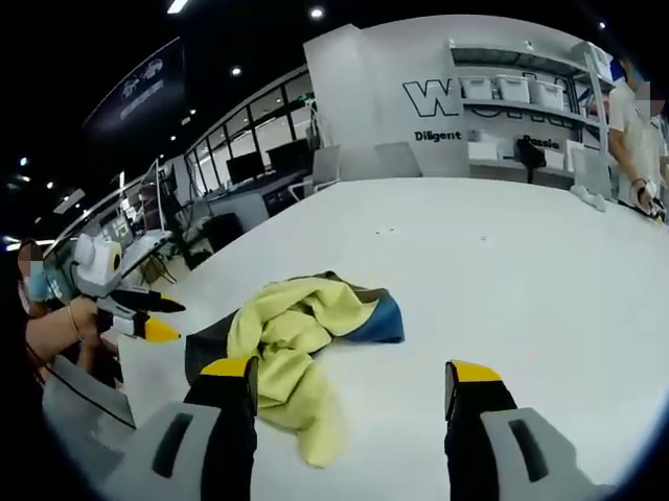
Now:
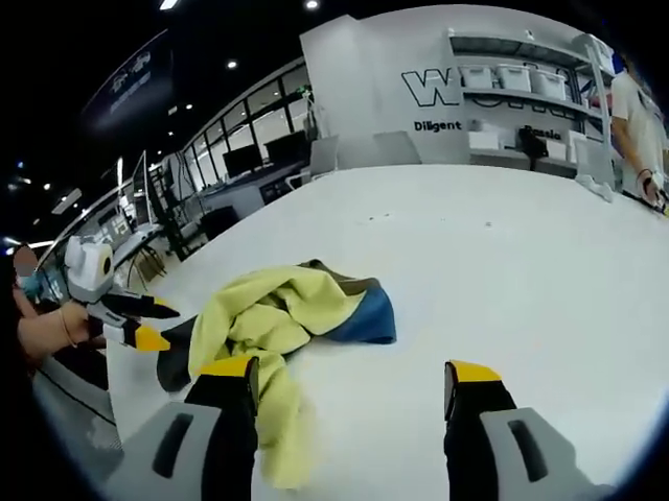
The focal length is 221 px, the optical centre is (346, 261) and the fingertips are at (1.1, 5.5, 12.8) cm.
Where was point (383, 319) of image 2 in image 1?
[393, 323]
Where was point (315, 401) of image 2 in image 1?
[339, 392]
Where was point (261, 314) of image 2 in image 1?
[292, 319]
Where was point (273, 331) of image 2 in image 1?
[301, 333]
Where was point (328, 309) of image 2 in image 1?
[347, 314]
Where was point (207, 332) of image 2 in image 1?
[244, 336]
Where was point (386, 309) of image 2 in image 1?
[395, 314]
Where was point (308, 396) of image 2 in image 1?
[334, 387]
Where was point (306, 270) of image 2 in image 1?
[328, 282]
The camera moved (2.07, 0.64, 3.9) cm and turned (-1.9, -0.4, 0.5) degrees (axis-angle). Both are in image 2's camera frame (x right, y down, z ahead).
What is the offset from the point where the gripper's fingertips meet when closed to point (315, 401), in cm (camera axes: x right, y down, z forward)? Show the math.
Same point in image 1: (339, 392)
Lens distortion: too large to triangulate
Estimated depth ≈ 15.4 cm
Right of the camera ≈ -2.6 cm
Down from the camera ≈ 11.5 cm
From the fingertips = (right, down, depth) - fingertips = (-2.6, 11.5, 15.4) - (1.1, 5.5, 12.8) = (-3.7, 6.0, 2.6) cm
Would closing now pinch that exact spot? no
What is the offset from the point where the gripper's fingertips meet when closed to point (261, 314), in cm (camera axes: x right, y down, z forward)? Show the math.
Same point in image 1: (292, 319)
Lens distortion: too large to triangulate
Estimated depth ≈ 18.4 cm
Right of the camera ≈ -7.6 cm
Down from the camera ≈ 4.8 cm
From the fingertips = (right, down, depth) - fingertips = (-7.6, 4.8, 18.4) - (1.1, 5.5, 12.8) = (-8.7, -0.7, 5.6) cm
Would closing now pinch that exact spot? no
